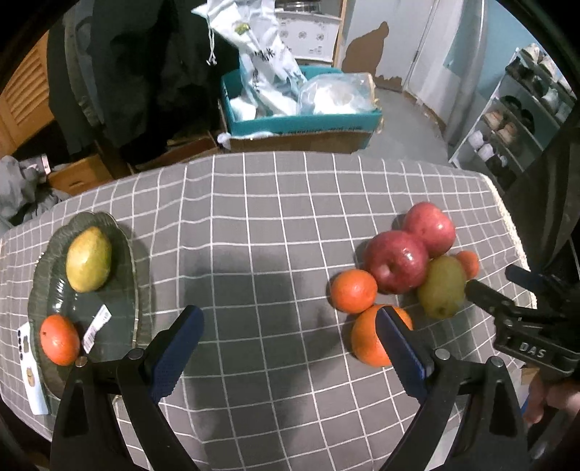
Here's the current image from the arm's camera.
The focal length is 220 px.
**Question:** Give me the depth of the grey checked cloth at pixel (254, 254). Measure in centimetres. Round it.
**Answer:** Close to 23 centimetres.

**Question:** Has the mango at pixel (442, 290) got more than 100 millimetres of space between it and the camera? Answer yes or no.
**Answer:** yes

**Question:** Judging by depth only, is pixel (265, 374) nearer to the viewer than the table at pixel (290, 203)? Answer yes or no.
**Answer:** yes

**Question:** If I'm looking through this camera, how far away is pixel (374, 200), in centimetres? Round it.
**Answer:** About 29 centimetres from the camera.

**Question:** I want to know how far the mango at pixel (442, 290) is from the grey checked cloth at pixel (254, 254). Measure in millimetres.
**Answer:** Looks like 206 millimetres.

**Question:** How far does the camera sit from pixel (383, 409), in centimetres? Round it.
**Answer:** Its depth is about 17 centimetres.

